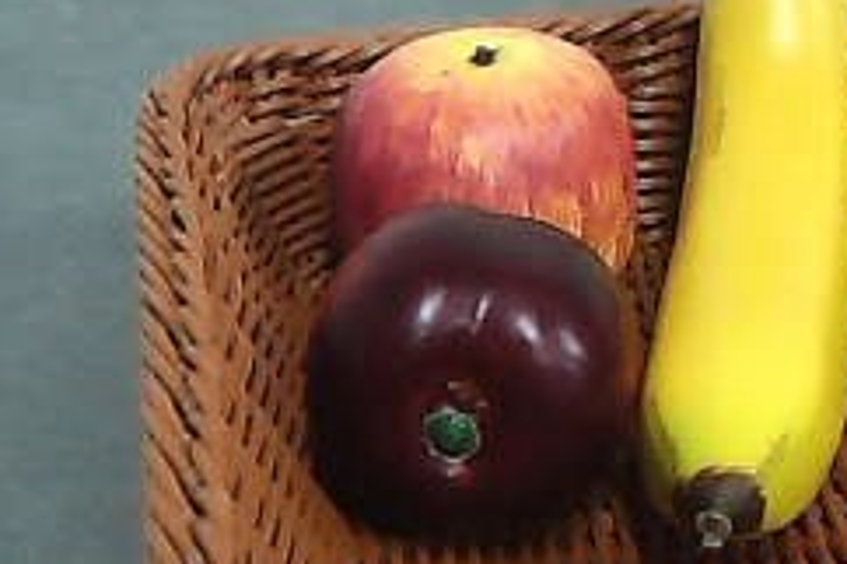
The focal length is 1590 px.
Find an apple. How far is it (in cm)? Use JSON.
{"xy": [491, 117], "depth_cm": 33.2}
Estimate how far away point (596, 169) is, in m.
0.337
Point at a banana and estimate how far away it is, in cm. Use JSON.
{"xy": [750, 380], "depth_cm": 29.1}
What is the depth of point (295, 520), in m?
0.286
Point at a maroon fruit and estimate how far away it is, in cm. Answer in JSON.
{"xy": [477, 352], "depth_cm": 29.0}
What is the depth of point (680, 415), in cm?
29.0
